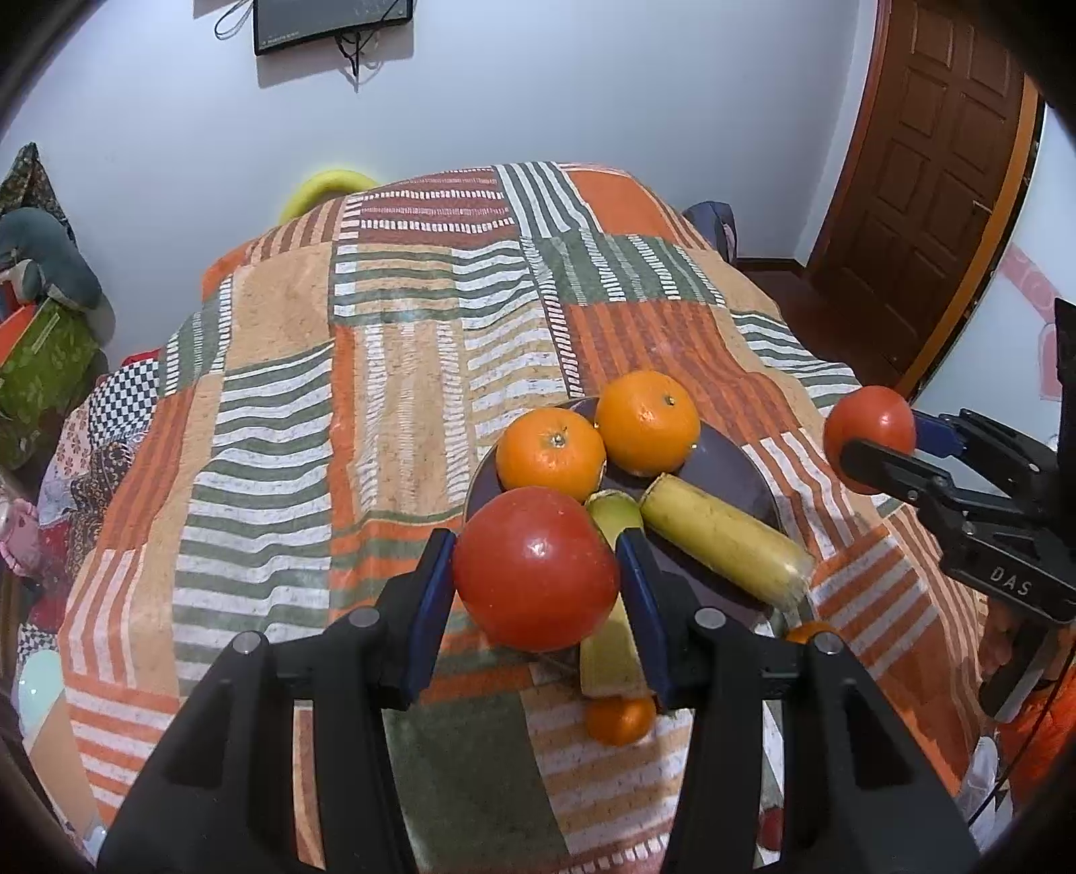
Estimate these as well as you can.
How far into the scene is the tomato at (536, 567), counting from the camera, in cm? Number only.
9.5
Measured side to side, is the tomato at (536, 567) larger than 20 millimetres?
yes
